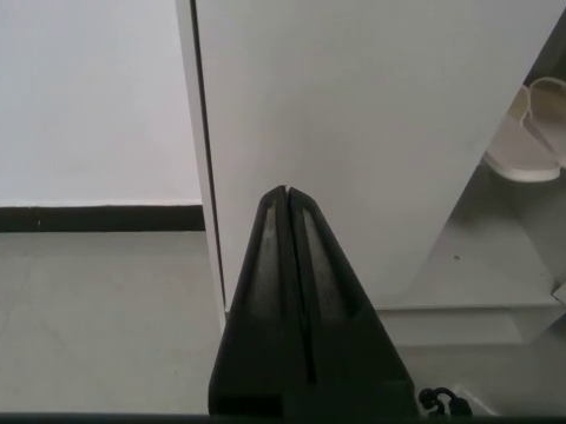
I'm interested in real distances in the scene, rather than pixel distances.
Distance (point column 156, row 333, point column 346, row 88): 530mm.
point column 156, row 333 camera distance: 644mm.
distance camera to point column 432, row 101: 310mm.
point column 64, row 133/point column 346, row 88 closer to camera: Point column 346, row 88.
point column 367, row 198 → point column 59, row 61 length: 473mm.
point column 59, row 61 depth estimate: 534mm.
farther target (point column 30, row 340, point column 367, row 198): Point column 30, row 340.
